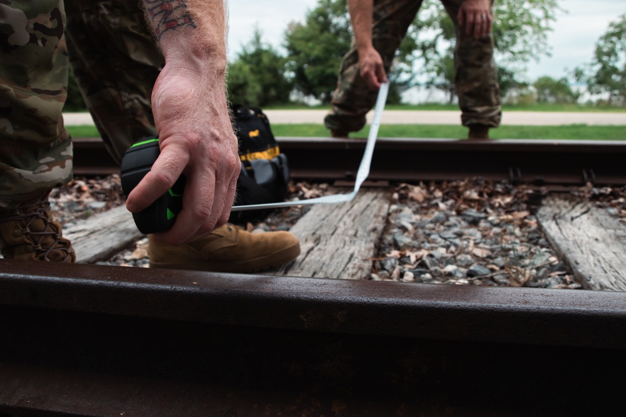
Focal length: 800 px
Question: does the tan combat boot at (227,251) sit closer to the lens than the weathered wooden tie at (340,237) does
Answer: Yes

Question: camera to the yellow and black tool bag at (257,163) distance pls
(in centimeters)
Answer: About 232.3 centimeters

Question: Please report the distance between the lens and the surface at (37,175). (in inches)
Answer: About 59.3 inches

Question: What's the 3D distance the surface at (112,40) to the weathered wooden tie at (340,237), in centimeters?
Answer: About 73.5 centimeters

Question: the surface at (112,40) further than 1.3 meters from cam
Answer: Yes

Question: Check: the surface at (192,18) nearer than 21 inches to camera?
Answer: No

